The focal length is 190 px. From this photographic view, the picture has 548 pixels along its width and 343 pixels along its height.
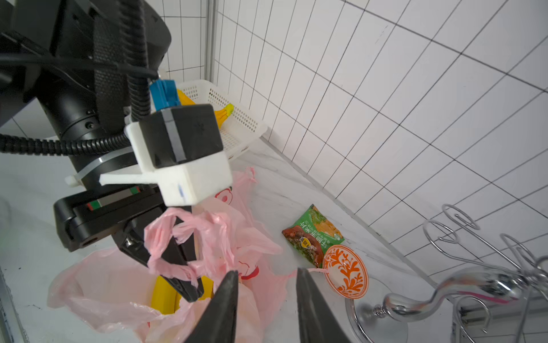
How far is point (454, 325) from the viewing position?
1.707ft

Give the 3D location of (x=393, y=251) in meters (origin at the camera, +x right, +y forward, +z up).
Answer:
(0.413, 0.622, -0.244)

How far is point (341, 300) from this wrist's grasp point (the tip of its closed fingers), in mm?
484

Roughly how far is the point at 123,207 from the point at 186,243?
5.4 cm

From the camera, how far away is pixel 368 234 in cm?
61.9

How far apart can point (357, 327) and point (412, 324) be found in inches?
6.82

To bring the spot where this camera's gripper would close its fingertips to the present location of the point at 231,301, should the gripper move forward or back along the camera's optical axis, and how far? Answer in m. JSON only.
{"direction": "back", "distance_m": 0.018}

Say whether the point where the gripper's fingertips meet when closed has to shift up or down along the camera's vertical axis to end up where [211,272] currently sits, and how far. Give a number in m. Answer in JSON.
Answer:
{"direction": "down", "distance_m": 0.025}

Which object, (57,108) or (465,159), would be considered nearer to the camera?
(57,108)

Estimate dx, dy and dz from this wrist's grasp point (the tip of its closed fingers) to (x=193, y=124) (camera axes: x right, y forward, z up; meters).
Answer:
(-0.038, 0.003, 0.073)

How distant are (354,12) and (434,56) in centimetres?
20.3

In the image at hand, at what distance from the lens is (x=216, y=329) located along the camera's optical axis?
0.06 metres

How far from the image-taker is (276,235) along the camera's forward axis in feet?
1.75

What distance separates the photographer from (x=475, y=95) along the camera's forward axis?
1.280 feet

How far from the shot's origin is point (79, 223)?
0.12m

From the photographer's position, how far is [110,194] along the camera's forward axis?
13.0 cm

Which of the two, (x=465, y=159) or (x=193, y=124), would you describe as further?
(x=465, y=159)

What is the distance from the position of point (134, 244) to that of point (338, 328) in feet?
0.52

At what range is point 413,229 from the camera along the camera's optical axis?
57.2cm

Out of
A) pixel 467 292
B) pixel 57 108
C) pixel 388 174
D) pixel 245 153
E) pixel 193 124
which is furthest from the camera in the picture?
pixel 245 153

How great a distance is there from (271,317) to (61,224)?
41.3cm

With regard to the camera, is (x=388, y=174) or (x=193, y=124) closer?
(x=193, y=124)

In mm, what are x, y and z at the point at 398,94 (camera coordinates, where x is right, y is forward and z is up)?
(327, 471, 175)

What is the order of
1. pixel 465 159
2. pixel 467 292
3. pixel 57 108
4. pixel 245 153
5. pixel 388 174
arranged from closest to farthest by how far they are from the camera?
pixel 57 108 → pixel 467 292 → pixel 465 159 → pixel 388 174 → pixel 245 153

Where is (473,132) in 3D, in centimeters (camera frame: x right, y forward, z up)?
(44.7, 41.1, 7.8)

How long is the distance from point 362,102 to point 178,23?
670mm

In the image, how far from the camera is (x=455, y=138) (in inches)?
17.07
